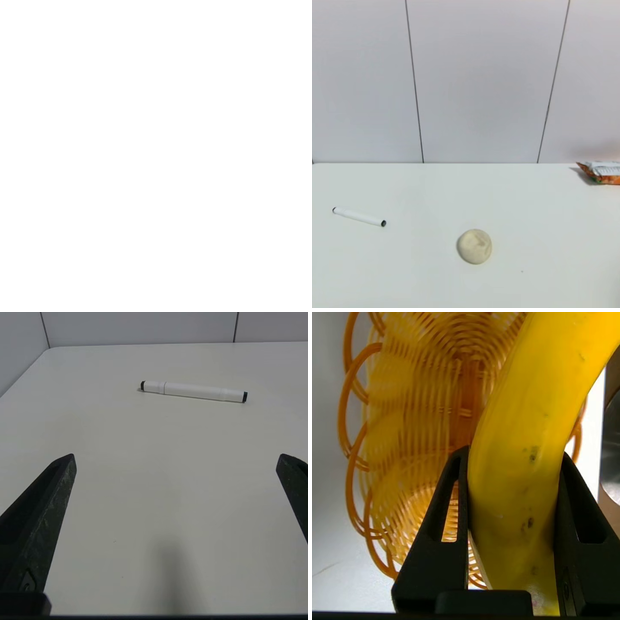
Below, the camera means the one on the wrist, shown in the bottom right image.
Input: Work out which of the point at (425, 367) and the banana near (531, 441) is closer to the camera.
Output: That's the banana near (531, 441).
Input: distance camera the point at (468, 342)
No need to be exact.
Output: I'd estimate 16 cm.
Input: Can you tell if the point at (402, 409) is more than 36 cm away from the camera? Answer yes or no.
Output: No.
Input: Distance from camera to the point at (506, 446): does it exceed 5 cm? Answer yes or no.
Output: Yes.
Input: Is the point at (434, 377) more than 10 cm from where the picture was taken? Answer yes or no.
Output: Yes.
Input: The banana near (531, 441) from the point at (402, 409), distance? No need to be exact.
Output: Just about 10 cm.
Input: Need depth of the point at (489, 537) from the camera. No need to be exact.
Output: Close to 9 cm.
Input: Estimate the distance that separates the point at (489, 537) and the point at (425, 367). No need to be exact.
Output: Close to 11 cm.
